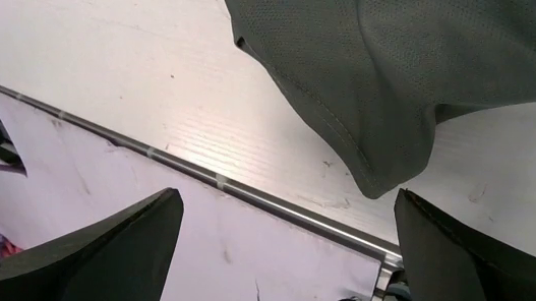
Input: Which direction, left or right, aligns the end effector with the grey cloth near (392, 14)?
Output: Right
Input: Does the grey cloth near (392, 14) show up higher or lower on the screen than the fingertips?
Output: Higher
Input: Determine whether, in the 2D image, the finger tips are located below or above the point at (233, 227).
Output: Above
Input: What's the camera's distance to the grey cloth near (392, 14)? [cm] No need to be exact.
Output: 15 cm
